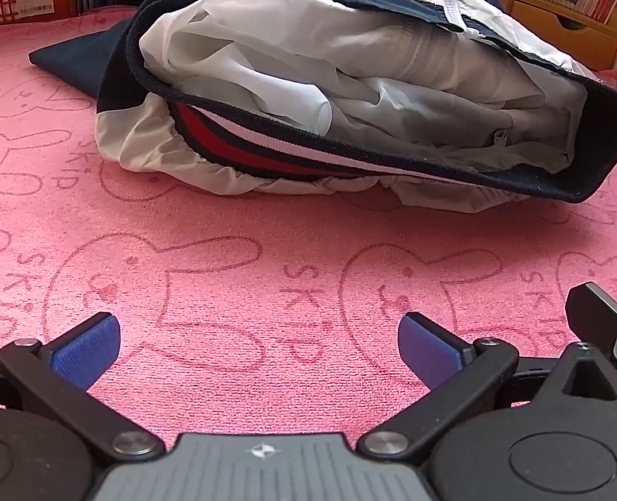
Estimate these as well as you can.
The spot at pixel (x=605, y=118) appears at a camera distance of 25.5 centimetres.
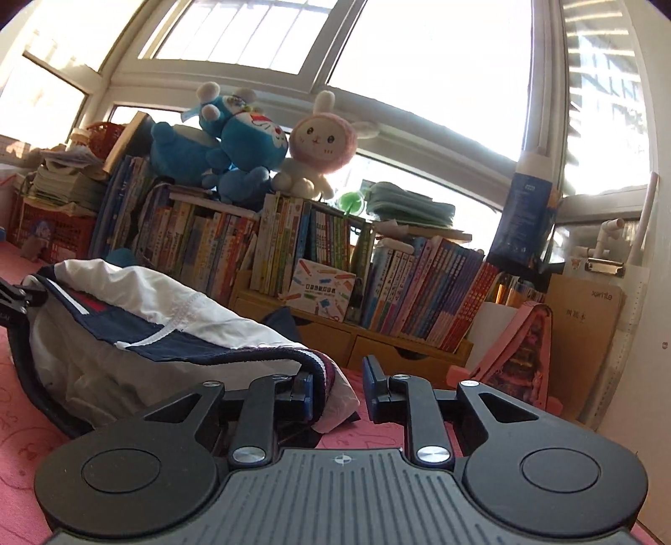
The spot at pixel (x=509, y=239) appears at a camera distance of 61.9 centimetres.
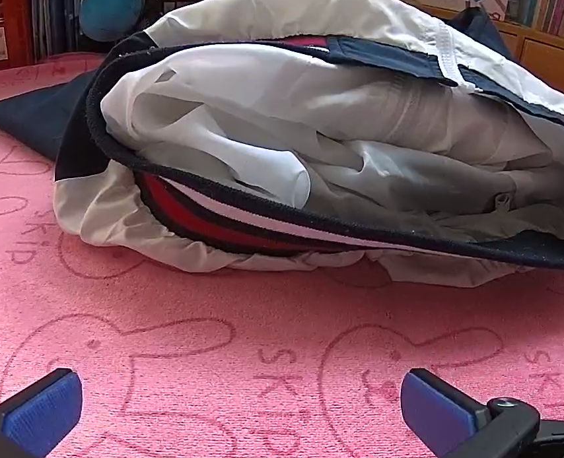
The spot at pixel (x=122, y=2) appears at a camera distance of 48.7 centimetres.
